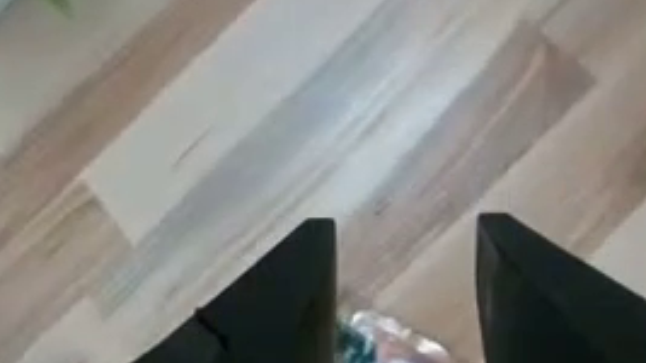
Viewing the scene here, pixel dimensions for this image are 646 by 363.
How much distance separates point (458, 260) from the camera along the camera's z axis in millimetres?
305

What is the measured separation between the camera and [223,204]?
334mm

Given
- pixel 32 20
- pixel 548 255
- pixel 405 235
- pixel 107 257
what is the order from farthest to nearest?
pixel 32 20 > pixel 107 257 > pixel 405 235 > pixel 548 255

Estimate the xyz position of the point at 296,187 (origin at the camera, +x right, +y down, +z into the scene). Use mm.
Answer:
(-11, 2, 327)

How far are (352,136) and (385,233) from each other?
4.2 centimetres

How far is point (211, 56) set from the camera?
34.6cm

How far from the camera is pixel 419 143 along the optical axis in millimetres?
315

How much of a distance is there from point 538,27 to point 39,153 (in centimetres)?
22.8

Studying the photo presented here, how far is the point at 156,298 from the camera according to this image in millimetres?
337

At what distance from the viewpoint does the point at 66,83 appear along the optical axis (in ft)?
1.193

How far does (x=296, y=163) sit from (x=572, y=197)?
0.364 feet

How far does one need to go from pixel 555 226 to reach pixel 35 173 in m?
0.230

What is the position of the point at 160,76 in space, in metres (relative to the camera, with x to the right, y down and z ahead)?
(-0.073, -0.048, 0.351)

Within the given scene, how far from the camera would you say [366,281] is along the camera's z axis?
314mm

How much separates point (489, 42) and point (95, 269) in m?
0.194

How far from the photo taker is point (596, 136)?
297 millimetres

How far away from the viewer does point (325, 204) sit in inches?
12.70

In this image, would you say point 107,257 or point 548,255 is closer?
point 548,255

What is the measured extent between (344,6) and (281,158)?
0.231 ft

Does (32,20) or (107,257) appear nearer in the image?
(107,257)

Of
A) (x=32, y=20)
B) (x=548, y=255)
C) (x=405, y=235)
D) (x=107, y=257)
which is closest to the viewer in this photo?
(x=548, y=255)

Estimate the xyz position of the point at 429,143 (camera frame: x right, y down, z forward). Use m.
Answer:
(0.043, -0.015, 0.314)
